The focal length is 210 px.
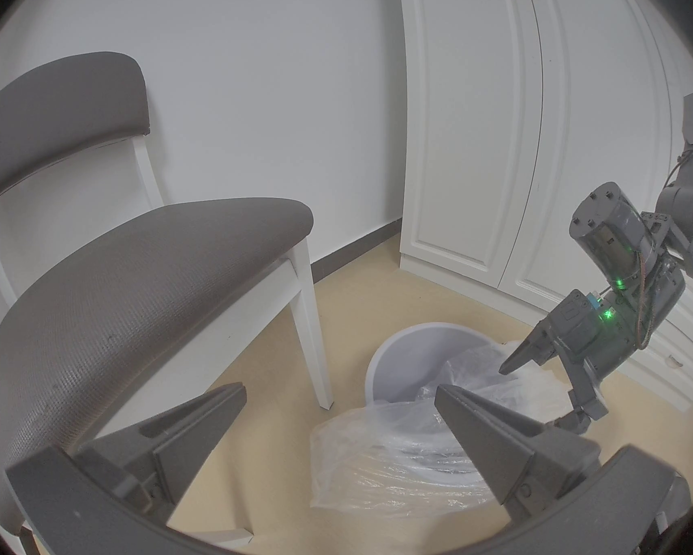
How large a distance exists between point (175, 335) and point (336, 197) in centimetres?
75.6

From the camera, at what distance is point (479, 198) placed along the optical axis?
55.2 centimetres

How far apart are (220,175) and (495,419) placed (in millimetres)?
603

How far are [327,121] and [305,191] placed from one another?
0.827 feet

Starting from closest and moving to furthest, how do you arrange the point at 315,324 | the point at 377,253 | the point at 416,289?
the point at 315,324
the point at 416,289
the point at 377,253

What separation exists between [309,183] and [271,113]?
9.62 inches

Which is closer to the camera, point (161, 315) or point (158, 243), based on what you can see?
point (161, 315)

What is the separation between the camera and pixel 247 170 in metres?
0.482

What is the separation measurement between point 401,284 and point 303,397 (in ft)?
1.804

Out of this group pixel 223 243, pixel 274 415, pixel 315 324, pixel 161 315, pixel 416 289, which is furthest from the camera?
pixel 416 289

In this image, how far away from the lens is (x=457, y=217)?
629 millimetres

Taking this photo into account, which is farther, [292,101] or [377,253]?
[377,253]

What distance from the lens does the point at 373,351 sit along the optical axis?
563 mm

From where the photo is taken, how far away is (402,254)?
2.834 feet

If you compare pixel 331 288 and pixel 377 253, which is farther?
pixel 377 253

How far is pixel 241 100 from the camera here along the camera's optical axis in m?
0.388

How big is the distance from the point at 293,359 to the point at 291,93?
2.483ft

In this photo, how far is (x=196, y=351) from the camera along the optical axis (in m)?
0.118

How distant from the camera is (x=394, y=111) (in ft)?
2.662

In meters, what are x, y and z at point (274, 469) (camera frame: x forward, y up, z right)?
(0.311, -0.385, -0.140)

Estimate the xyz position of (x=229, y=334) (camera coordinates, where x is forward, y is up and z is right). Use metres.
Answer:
(0.147, -0.044, -0.092)

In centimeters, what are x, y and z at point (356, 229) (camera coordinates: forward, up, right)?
(91.6, 21.4, 4.2)

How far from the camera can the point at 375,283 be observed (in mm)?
827
